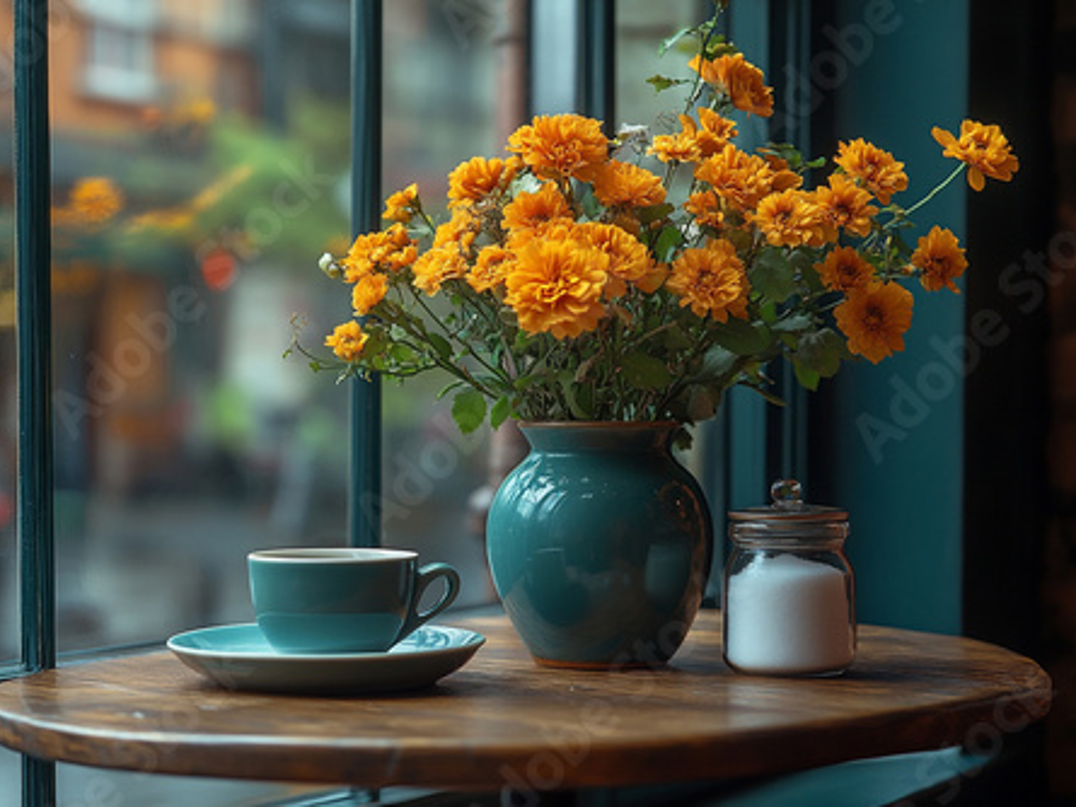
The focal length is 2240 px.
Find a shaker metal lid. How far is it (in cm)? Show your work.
Location: (789, 508)
Edges: (731, 511), (845, 511)
Apparent span = 845 - 731 = 114 px
True span ≈ 6.4 cm
Depth = focal length · true span / apparent span = 2240 · 6.4 / 114 = 125.8 cm
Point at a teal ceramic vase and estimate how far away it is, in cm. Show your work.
Location: (600, 544)
Edges: (593, 424), (605, 668)
Apparent span = √((605 - 593)² + (668 - 424)²) = 244 px
True span ≈ 13.4 cm
Depth = focal length · true span / apparent span = 2240 · 13.4 / 244 = 123.0 cm
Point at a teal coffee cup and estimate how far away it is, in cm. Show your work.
Location: (344, 598)
Edges: (252, 600), (458, 593)
Apparent span = √((458 - 252)² + (600 - 593)²) = 206 px
True span ≈ 10.8 cm
Depth = focal length · true span / apparent span = 2240 · 10.8 / 206 = 117.4 cm
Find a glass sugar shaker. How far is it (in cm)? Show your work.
Location: (789, 588)
Edges: (787, 479), (791, 675)
Apparent span = √((791 - 787)² + (675 - 479)²) = 196 px
True span ≈ 10.7 cm
Depth = focal length · true span / apparent span = 2240 · 10.7 / 196 = 122.3 cm
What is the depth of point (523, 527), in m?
1.238
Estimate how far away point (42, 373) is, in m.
1.318
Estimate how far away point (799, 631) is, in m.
1.214
